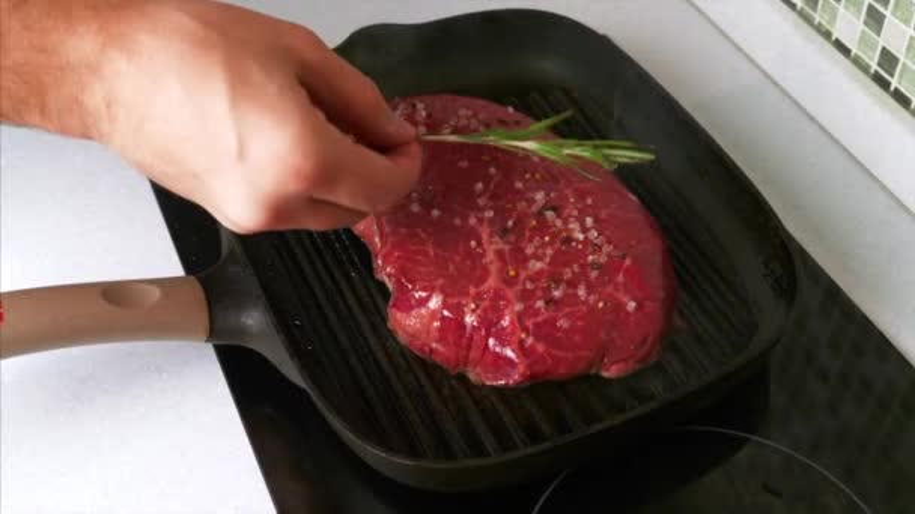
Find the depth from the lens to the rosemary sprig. About 758 millimetres from the camera.
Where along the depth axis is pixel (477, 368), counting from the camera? It's 767 millimetres away.
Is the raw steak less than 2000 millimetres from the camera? Yes.
